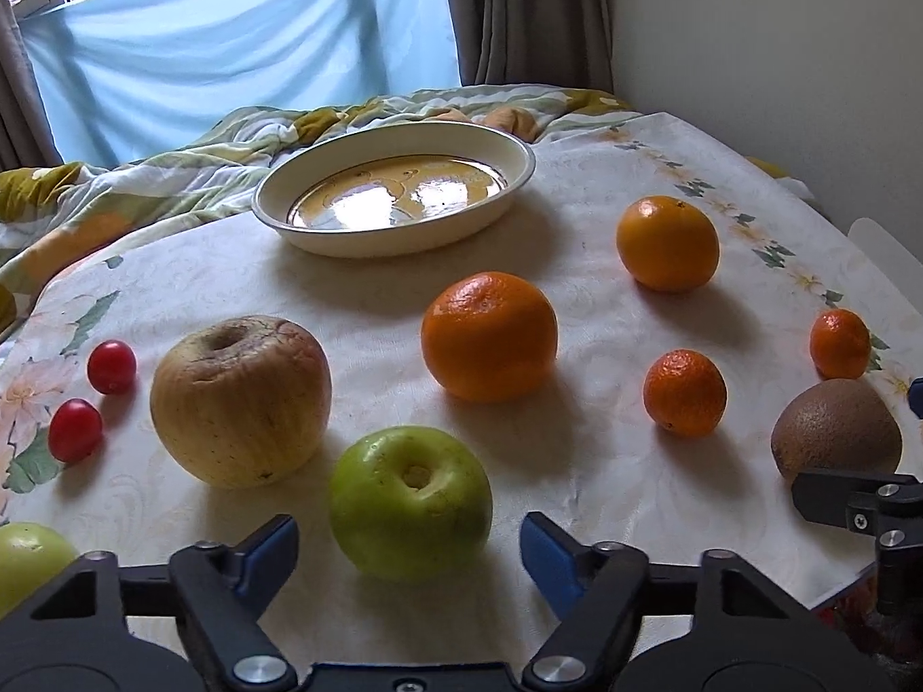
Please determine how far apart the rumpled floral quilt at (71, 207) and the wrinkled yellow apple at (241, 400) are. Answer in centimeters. 94.2 centimeters
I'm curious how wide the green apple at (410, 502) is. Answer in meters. 0.046 meters
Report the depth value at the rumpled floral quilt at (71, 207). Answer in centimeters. 76.6 centimeters
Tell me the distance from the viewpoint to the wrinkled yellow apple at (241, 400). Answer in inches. 6.2 inches
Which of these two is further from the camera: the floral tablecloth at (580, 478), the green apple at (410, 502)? the floral tablecloth
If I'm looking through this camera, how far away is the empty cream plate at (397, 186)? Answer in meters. 0.350 meters
